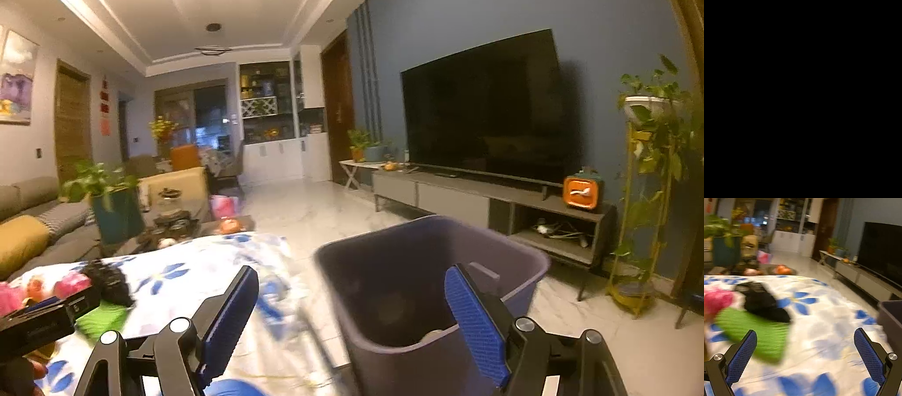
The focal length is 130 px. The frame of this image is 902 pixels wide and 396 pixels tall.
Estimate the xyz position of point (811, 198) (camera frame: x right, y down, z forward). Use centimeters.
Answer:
(27.4, -365.9, 370.1)

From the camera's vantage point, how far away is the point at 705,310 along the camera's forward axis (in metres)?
0.187

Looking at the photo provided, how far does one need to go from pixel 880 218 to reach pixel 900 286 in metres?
1.296

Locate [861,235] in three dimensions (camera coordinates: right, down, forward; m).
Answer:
(1.068, -1.122, 1.974)

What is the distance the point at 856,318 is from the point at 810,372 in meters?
0.167

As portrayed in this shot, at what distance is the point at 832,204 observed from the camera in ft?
10.152

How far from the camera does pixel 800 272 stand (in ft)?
8.400

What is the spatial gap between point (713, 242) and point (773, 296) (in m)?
0.522

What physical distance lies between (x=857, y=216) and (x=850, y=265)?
48.02 inches

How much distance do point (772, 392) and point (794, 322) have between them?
0.129 m

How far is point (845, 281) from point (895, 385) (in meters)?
2.624

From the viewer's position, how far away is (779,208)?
13.059 feet

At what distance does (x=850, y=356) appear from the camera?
6.85 inches

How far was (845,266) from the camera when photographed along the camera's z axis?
2124mm

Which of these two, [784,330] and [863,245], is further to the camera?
[863,245]

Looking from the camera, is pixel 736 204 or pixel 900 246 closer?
pixel 900 246

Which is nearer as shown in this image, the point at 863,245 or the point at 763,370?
the point at 763,370

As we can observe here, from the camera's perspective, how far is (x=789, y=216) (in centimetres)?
421.3

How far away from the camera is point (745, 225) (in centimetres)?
248.8

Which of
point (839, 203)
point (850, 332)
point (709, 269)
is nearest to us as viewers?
point (850, 332)

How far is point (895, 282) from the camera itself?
1429 mm

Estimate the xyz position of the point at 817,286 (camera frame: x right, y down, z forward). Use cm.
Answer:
(4.3, -3.0, 37.8)

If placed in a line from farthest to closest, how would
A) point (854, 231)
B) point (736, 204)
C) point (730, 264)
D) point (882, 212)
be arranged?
point (736, 204)
point (854, 231)
point (882, 212)
point (730, 264)
